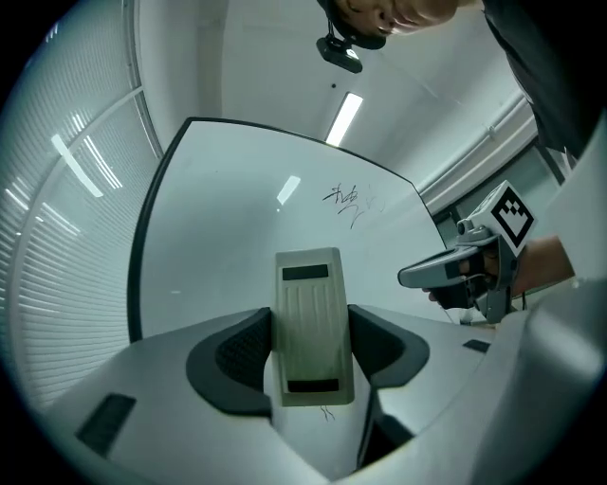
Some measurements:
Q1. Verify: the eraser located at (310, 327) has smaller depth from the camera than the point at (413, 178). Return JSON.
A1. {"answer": true}

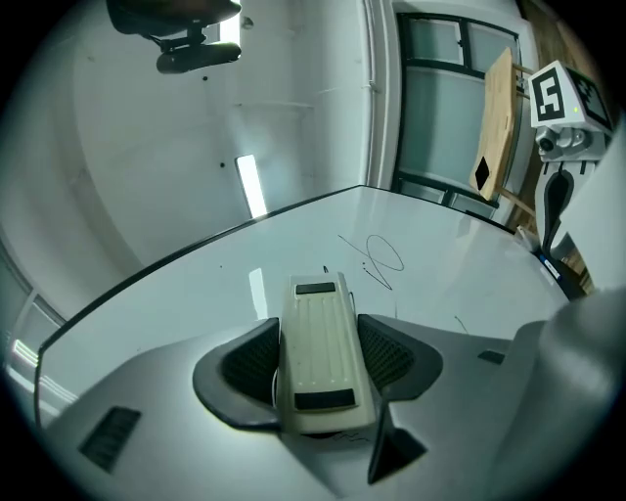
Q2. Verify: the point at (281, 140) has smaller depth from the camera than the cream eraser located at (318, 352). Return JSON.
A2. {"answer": false}

